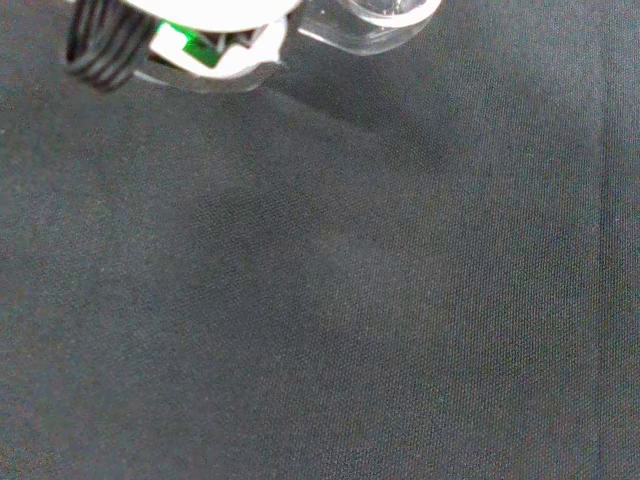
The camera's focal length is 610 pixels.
Question: Depth of the point at (x=133, y=213) from the viewer?
A: 14 cm B: 20 cm
Answer: A

Question: Depth of the point at (x=492, y=346) from the viewer?
A: 9 cm B: 15 cm
Answer: B

Question: Depth of the point at (x=541, y=303) from the viewer?
A: 30 cm B: 16 cm
Answer: B

Question: Depth of the point at (x=37, y=112) from the viewer?
A: 15 cm B: 27 cm C: 8 cm
Answer: A

Question: Depth of the point at (x=91, y=109) from the viewer?
A: 7 cm B: 3 cm C: 15 cm
Answer: C

